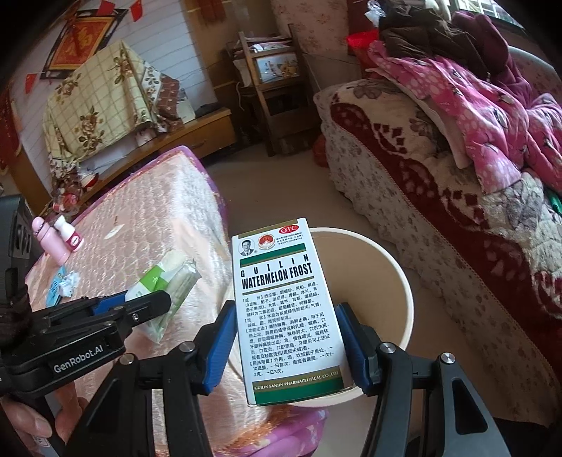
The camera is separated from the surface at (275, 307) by 0.103 m.
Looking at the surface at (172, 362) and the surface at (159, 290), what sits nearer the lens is the surface at (172, 362).
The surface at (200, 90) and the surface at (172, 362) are 1.819 m apart.
